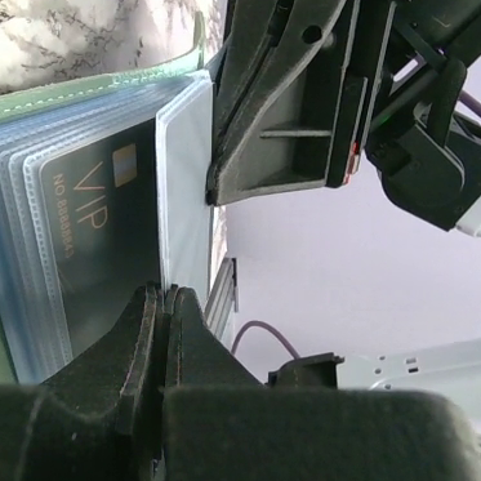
Compute the lateral displacement of the black card located at (101, 186) from the center of the fingertips. Roughly is fine. -> Left 2 centimetres.
Given the gripper's current pointing direction, how far ahead of the fingertips is the black card located at (101, 186)? Roughly is fine. -> ~2 centimetres.
